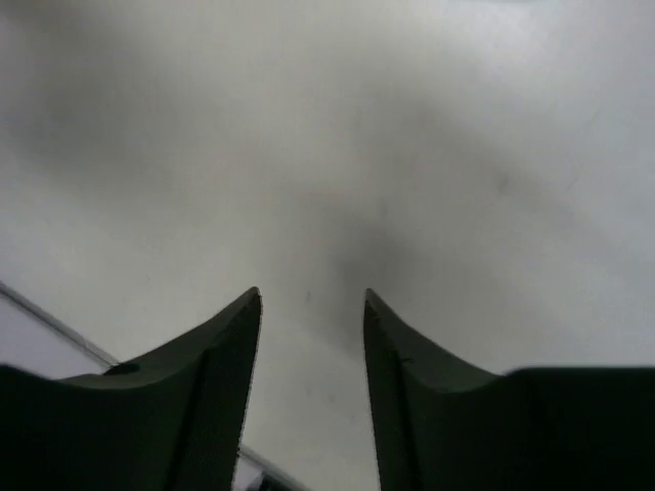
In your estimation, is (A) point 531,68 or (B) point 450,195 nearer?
(A) point 531,68

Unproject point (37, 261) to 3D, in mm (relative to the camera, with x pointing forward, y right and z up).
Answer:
(309, -227, -8)

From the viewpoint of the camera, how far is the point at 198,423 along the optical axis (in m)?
0.080

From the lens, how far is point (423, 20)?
17.8 centimetres

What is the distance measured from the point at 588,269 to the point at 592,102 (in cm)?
8.3

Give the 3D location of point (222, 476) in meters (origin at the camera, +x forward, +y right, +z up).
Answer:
(0.100, -0.026, -0.056)

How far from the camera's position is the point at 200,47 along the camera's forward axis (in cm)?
20.8

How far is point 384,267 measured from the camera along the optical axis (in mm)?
235

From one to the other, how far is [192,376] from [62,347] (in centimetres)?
34.0

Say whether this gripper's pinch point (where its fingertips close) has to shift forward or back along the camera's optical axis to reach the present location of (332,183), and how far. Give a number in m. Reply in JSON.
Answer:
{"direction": "forward", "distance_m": 0.072}

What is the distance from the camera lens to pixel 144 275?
286 mm

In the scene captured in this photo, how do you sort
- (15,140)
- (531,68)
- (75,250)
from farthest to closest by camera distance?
1. (75,250)
2. (15,140)
3. (531,68)

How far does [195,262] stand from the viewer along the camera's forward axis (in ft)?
0.884

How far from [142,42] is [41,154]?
0.114 metres

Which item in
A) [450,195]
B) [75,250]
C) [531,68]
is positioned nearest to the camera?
[531,68]

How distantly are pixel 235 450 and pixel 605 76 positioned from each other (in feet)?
0.667

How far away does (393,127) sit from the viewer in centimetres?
20.0

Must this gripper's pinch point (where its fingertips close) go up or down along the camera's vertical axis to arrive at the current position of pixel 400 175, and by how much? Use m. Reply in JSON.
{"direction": "up", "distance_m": 0.056}

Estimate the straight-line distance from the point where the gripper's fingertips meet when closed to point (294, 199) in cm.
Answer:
9.5

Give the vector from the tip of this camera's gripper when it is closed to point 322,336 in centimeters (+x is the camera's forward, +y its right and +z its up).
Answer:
(11.9, 0.3, -4.0)

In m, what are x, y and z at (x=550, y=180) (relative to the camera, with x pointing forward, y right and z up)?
(0.192, 0.108, 0.034)

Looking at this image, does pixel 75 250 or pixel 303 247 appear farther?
pixel 75 250

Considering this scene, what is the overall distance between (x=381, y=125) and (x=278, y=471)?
30.1cm

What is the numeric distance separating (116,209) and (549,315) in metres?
0.277

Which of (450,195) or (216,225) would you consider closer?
(450,195)

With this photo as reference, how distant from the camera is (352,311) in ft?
0.833

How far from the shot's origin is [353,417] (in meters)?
0.294
